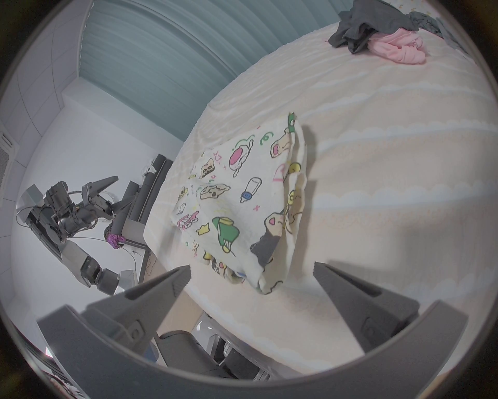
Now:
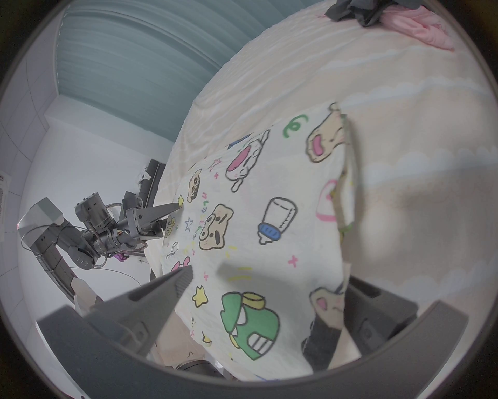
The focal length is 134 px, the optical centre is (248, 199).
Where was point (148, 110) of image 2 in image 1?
[163, 107]
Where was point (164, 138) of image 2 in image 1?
[174, 137]
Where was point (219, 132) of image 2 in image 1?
[232, 128]
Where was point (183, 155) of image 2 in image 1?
[197, 148]
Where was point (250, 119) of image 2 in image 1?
[257, 120]
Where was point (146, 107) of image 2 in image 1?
[162, 104]
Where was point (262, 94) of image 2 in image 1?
[268, 104]
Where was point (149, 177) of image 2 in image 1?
[154, 170]
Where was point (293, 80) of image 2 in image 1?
[290, 95]
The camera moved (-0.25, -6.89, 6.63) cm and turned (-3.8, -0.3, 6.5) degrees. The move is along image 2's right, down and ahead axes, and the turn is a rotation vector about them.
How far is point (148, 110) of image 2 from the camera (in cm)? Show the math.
Same point in image 1: (163, 107)
Lens distortion: too large to triangulate
Depth: about 139.8 cm
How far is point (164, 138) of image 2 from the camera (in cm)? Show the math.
Same point in image 1: (174, 137)
Lens distortion: too large to triangulate
Depth: about 201.9 cm
